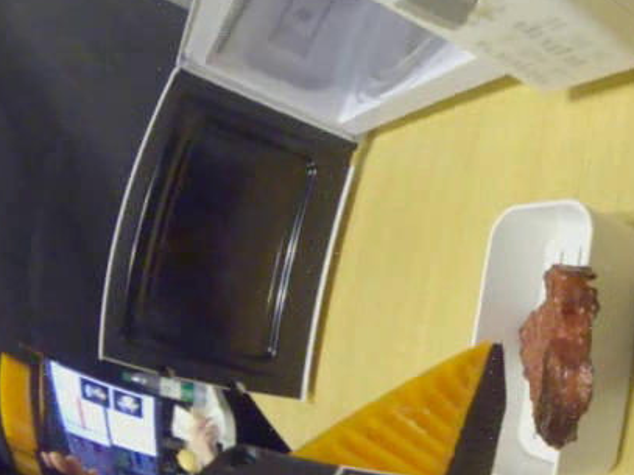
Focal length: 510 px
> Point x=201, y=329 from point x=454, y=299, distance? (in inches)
12.8 in
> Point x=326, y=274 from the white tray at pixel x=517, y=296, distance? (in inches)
14.3 in
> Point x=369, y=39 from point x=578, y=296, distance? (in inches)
19.6 in
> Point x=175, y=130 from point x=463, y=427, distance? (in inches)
20.0 in
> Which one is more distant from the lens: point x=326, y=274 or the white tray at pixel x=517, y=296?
point x=326, y=274
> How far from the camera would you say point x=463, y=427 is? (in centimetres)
10.6 cm
